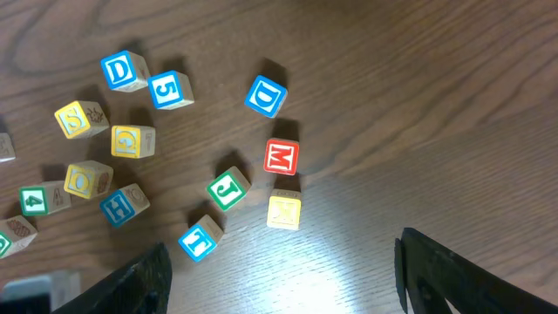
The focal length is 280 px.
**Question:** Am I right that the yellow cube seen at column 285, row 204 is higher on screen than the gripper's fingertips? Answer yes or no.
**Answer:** Yes.

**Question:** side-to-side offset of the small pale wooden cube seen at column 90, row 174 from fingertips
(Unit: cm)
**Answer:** 19.1 centimetres left.

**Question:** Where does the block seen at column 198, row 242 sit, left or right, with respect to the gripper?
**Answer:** Left.

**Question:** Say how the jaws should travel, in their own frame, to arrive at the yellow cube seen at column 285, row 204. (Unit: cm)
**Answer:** 0.8 centimetres right / 8.5 centimetres down / 15.7 centimetres forward.

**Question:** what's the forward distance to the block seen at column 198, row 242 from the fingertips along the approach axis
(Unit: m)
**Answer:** 0.150 metres.

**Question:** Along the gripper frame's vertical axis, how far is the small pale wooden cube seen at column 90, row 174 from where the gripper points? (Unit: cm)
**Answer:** 6.5 centimetres down.

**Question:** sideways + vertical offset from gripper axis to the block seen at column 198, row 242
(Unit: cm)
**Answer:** 8.0 centimetres left / 12.7 centimetres down.

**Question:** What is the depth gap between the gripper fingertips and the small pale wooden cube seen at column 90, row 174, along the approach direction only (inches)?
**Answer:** 7.1 inches.

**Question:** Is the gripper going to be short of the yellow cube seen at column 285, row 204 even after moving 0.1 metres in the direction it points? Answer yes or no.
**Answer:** Yes.

